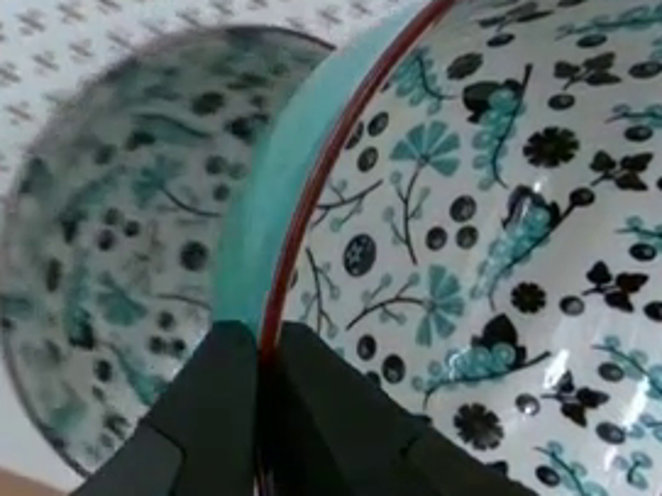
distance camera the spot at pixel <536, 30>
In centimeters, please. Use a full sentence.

The spot at pixel <536, 30> is at a depth of 15.6 centimeters.

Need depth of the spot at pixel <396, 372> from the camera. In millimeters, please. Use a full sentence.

From the viewpoint of this photo, the spot at pixel <396, 372> is 168 millimeters away.

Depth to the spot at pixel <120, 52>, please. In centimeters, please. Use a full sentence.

Looking through the camera, the spot at pixel <120, 52> is about 22.6 centimeters away.

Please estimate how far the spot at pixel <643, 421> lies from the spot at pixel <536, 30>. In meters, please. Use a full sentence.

The distance from the spot at pixel <643, 421> to the spot at pixel <536, 30> is 0.083 meters.

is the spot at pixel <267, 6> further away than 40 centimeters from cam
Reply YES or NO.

NO

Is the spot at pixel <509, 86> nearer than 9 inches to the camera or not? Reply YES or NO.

YES

